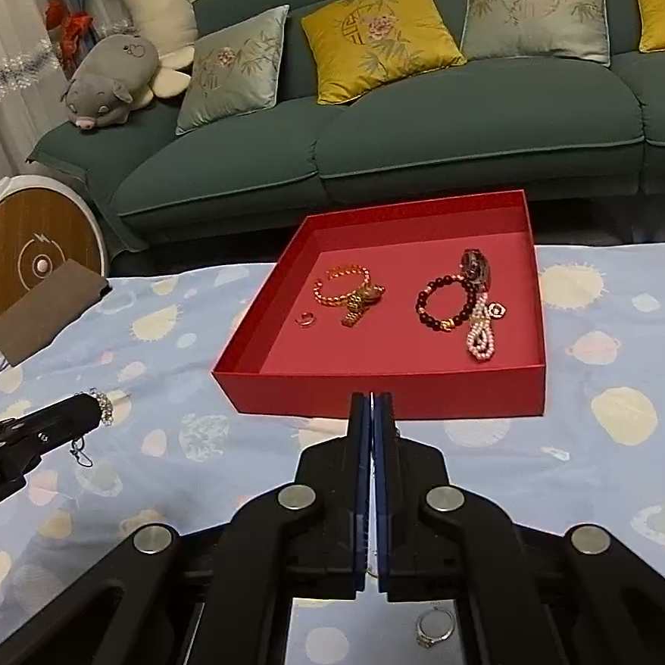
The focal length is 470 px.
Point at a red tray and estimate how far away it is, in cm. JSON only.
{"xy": [373, 358], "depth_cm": 38.3}
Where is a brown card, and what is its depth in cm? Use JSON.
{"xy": [70, 289], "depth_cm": 63.0}
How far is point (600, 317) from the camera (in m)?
0.343
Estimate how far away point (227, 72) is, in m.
1.345
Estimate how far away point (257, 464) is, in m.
0.318
